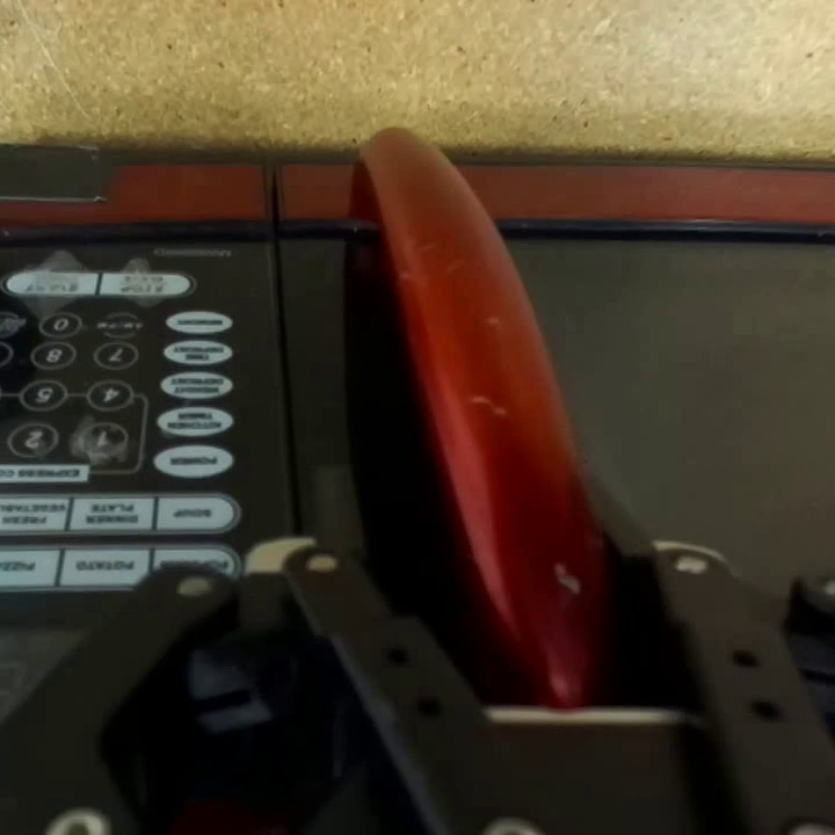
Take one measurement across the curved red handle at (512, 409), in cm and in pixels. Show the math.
Real size ≈ 2.4 cm
Opposite edges: (429, 433), (560, 396)
Size in pixels = √((560 - 429)² + (433 - 396)²) = 136 px
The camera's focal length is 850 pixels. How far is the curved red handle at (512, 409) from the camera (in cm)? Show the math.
Distance from the camera = focal length · real size / size in pixels = 850 · 2.4 / 136 = 15.0 cm
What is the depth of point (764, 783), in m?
0.075
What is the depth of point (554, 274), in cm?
24.5
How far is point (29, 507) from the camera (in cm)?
18.2
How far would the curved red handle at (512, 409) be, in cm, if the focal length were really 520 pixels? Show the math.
Distance from the camera = focal length · real size / size in pixels = 520 · 2.4 / 136 = 9.2 cm
